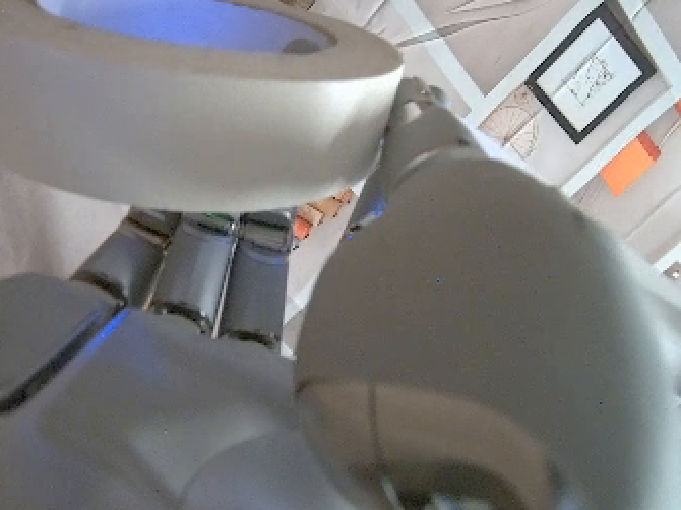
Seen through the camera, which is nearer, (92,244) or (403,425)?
(403,425)

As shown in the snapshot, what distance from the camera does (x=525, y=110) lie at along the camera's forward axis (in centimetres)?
53.1

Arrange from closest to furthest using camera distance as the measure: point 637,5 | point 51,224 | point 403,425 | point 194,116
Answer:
point 403,425
point 194,116
point 51,224
point 637,5

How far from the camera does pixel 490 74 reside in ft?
1.675

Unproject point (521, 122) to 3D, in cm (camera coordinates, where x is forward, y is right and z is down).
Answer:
(53.4, 19.6, -13.7)

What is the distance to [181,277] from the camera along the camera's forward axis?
10.7 cm

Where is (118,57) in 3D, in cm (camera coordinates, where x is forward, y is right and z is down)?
(7.2, -3.8, -3.2)

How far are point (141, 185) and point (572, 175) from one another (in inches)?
22.62

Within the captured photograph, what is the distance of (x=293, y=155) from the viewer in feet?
0.295

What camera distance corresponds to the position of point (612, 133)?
0.558 meters

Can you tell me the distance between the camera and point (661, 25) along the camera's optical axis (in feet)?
1.741

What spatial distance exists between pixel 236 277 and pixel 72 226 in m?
0.446

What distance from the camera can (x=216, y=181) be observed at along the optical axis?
85 mm

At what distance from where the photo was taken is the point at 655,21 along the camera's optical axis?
1.732 feet

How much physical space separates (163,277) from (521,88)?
50.8 cm

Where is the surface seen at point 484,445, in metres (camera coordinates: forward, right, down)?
(0.051, 0.015, 0.019)

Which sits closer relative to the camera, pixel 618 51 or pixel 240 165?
pixel 240 165

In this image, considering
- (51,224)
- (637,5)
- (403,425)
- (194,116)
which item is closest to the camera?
(403,425)

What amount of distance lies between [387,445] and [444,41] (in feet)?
1.651

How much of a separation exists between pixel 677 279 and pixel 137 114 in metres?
0.724

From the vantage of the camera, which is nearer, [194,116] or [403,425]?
[403,425]

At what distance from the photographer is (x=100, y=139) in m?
0.076

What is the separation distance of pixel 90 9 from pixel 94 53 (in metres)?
0.062
